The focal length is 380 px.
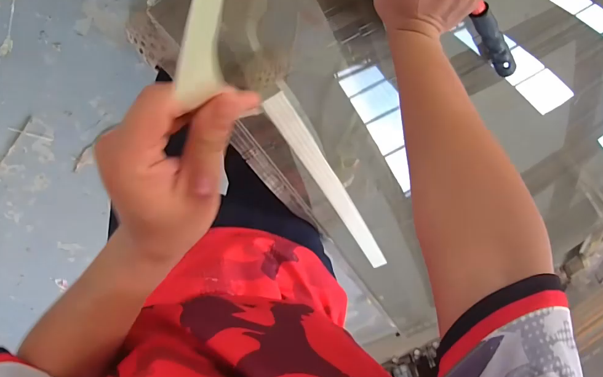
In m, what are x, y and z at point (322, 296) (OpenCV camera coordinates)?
(0.031, 0.147, 0.505)

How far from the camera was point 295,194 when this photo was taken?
1.685 feet

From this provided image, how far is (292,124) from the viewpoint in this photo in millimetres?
419

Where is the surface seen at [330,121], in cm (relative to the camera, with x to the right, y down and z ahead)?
(11.9, -26.3, 149.6)

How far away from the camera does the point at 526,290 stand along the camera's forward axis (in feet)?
0.67

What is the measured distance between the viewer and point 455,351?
19.0cm

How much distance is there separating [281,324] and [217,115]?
181 millimetres

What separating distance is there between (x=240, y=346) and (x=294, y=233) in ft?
1.03

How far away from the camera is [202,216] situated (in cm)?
22.0

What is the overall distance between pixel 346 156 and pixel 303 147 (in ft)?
4.06

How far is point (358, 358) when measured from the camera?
26.2cm

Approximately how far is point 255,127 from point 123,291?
23.4 cm

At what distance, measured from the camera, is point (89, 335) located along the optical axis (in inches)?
9.44

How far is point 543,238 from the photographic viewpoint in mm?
216

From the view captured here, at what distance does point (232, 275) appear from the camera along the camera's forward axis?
441 mm

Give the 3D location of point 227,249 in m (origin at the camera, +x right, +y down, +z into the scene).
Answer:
(-0.089, 0.075, 0.454)
